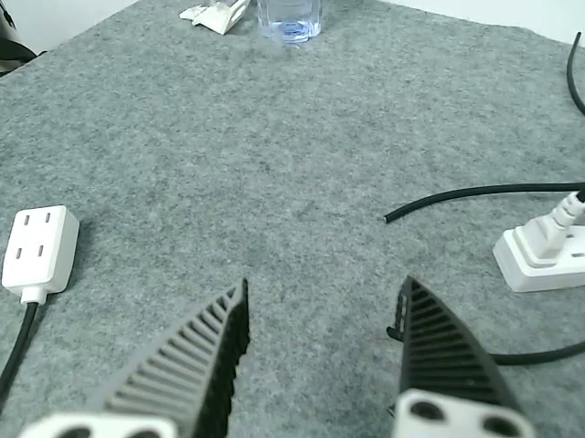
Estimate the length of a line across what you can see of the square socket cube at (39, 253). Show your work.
True size ≈ 5.6 cm
Edges: (30, 302), (49, 206)
Apparent size = sqrt((49 - 30)^2 + (302 - 206)^2) = 98 px
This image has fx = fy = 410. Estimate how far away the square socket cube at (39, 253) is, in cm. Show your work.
Distance from the camera = focal length * true size / apparent size = 410 * 5.6 / 98 = 23.4 cm
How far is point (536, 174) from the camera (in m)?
0.28
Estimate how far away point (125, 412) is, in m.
0.08
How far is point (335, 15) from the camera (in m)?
0.42
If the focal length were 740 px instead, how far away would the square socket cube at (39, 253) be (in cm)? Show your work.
Distance from the camera = focal length * true size / apparent size = 740 * 5.6 / 98 = 42.3 cm
